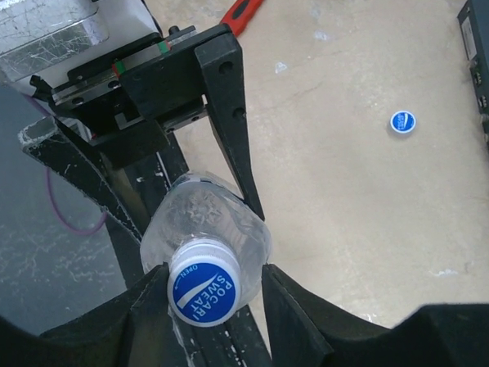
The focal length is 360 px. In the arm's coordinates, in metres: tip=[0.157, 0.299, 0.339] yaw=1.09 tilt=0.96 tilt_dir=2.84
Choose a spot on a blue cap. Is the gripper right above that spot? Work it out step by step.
Blue cap: pixel (404, 121)
Going straight down, the gripper lands at: (215, 271)
Gap right in the picture ≈ 0.163 m
Gap up in the picture ≈ 0.168 m
Picture right, in the arm's axes = (cos(yaw), sin(yaw)) = (cos(1.09), sin(1.09)) = (0.462, 0.887)
Picture up, in the arm's axes = (-sin(yaw), cos(yaw)) = (-0.887, 0.462)
Move = gap right × picture right + gap up × picture up = 0.163 × (0.462, 0.887) + 0.168 × (-0.887, 0.462) = (-0.074, 0.222) m
Target = tip + move = (0.157, 0.299) + (-0.074, 0.222) = (0.083, 0.521) m
Length of the move = √((-0.074)² + 0.222²) = 0.234 m
Lined up (within 0.02 m)? 0.234 ≥ 0.02, so no
